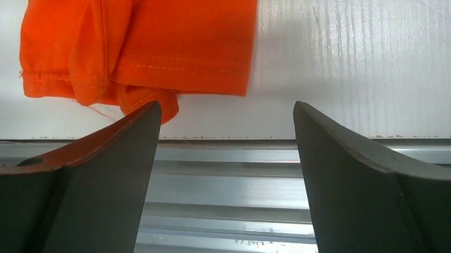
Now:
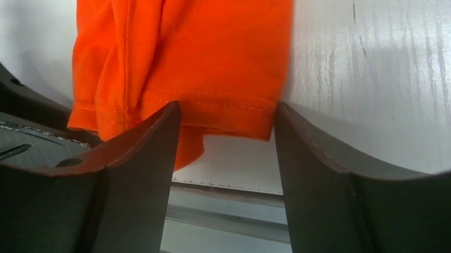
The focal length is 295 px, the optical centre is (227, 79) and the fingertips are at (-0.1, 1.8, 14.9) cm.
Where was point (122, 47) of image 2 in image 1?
[98, 13]
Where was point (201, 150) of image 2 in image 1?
[176, 109]
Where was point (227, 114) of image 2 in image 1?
[205, 77]
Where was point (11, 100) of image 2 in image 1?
out of view
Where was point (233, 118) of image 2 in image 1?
[212, 81]
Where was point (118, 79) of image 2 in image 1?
[95, 45]
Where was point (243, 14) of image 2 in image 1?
out of view
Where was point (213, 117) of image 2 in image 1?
[192, 81]
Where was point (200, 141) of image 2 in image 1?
[175, 100]
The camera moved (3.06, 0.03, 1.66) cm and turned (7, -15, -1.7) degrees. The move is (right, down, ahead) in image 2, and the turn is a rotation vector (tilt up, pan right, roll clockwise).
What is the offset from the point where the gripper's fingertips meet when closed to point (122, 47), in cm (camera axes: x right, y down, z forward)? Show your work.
In image 1: (98, 13)
Lens distortion: small
With the camera's turn undone = (98, 13) rotated by (-7, 15, 1.7) degrees = (185, 51)
Parallax in x = 185 - 122 = 63 px
Pixels from centre = 185 - 227 = -42 px
Depth = (focal length · move right - pixels from centre · move ahead) / parallax = (295 · 3.06 - (-42) · 1.66) / 63 = (902.7 - (-69.72)) / 63 = 972.42 / 63 = 15.4 cm
Right of the camera = (x - centre x) · depth / focal length = (122 - 227) · 15.4 / 295 = -5.5 cm
Down from the camera = (y - centre y) · depth / focal length = (47 - 79) · 15.4 / 295 = -1.7 cm
Offset = (right, down, depth) - fingertips = (-5.5, -1.7, 15.4) - (-0.1, 1.8, 14.9) = (-5.4, -3.5, 0.5) cm
Would the fingertips close on that exact spot? no
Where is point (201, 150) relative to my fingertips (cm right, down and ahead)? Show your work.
In image 1: (176, 109)
Lens distortion: small
With the camera's turn undone = (176, 109) rotated by (-7, 15, 1.7) degrees = (252, 145)
Parallax in x = 252 - 201 = 51 px
Pixels from centre = 252 - 227 = 25 px
Depth = (focal length · move right - pixels from centre · move ahead) / parallax = (295 · 3.06 - 25 · 1.66) / 51 = (902.7 - 41.5) / 51 = 861.2 / 51 = 16.9 cm
Right of the camera = (x - centre x) · depth / focal length = (201 - 227) · 16.9 / 295 = -1.5 cm
Down from the camera = (y - centre y) · depth / focal length = (150 - 79) · 16.9 / 295 = 4.1 cm
Offset = (right, down, depth) - fingertips = (-1.5, 4.1, 16.9) - (-0.1, 1.8, 14.9) = (-1.4, 2.3, 2.0) cm
Would the fingertips close on that exact spot? no
